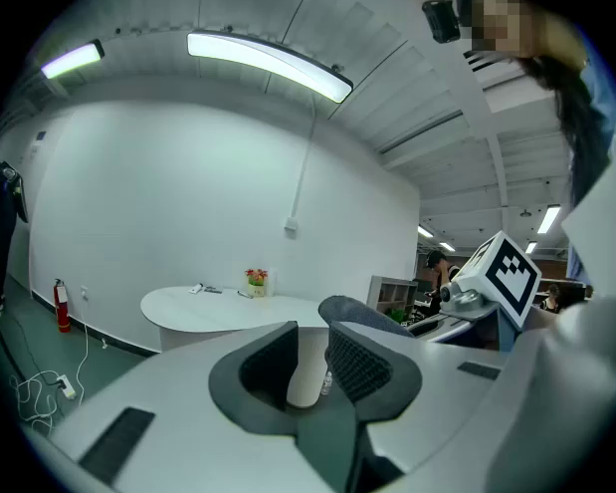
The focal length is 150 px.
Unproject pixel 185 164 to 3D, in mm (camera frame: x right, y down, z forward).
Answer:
(-939, -623, 887)

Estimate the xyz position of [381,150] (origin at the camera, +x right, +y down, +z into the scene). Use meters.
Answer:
(0.930, -1.224, 1.605)

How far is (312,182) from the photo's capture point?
1294mm

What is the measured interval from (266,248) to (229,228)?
316 mm

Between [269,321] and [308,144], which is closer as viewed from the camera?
[269,321]

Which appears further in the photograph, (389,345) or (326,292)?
(326,292)

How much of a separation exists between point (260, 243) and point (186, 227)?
22.19 inches

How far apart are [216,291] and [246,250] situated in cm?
36.2

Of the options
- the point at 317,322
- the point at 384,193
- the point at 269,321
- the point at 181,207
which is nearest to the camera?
the point at 269,321

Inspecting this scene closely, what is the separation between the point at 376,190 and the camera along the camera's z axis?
1.61m

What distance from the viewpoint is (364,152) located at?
154.4cm

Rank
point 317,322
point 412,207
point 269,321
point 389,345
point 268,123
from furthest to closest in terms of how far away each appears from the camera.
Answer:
point 412,207, point 268,123, point 317,322, point 269,321, point 389,345

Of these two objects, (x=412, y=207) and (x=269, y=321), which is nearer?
(x=269, y=321)

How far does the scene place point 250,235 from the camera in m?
1.10

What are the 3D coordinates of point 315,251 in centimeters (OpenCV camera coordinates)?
(7.0, 4.4, 131.8)

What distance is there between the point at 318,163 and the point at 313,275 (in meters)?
1.04

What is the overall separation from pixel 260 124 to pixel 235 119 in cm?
22.7

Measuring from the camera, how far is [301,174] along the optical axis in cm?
125.1

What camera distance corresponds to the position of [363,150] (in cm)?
153.6

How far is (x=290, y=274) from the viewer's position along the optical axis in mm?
1229

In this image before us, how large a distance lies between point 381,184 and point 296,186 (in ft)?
3.63

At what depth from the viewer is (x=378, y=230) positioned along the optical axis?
5.326ft

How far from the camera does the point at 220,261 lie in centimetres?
102.1
